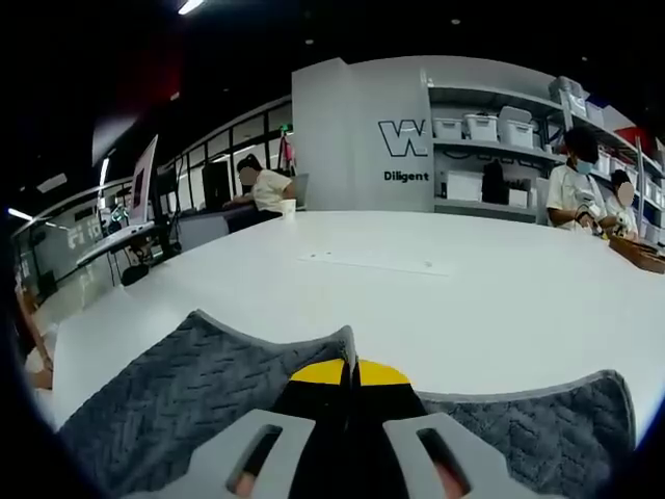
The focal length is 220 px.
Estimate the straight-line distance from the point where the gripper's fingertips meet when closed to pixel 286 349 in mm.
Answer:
92

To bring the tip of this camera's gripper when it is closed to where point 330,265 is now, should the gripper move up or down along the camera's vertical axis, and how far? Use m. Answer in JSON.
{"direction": "up", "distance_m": 0.045}

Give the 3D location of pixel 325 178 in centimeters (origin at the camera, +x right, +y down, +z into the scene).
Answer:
(-23.9, -101.4, 258.3)

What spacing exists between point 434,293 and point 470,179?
2012mm

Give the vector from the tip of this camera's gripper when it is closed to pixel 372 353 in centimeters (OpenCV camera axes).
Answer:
(1.4, 3.0, 5.9)

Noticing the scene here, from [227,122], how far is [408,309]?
16.633 feet

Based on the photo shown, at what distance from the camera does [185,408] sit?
107mm

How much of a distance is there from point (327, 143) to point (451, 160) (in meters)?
1.47

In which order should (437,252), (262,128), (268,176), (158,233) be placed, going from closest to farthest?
(437,252) → (158,233) → (268,176) → (262,128)

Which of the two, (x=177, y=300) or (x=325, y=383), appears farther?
(x=177, y=300)

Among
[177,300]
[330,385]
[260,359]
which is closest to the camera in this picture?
[330,385]

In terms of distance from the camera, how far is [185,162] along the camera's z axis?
421.0cm

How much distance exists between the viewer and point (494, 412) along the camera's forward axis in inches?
3.96

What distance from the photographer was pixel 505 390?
0.12 meters

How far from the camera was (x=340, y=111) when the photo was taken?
221.7 cm

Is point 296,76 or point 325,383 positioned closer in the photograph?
point 325,383

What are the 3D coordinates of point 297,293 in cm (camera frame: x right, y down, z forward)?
(-6.7, 4.8, 30.4)

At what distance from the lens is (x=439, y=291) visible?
27.9 centimetres

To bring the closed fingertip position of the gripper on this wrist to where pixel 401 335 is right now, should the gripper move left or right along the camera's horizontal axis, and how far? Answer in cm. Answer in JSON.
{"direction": "right", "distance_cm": 4.6}

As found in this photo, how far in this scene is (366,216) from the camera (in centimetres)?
85.1

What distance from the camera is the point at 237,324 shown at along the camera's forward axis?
234 mm

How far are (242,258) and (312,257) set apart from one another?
176 millimetres

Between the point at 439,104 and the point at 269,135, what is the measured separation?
2934mm

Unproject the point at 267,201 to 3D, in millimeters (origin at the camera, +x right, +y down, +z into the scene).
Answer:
(-765, -582, 2020)

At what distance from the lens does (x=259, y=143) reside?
3.50m

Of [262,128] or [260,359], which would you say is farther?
[262,128]

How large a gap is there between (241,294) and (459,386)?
0.30 meters
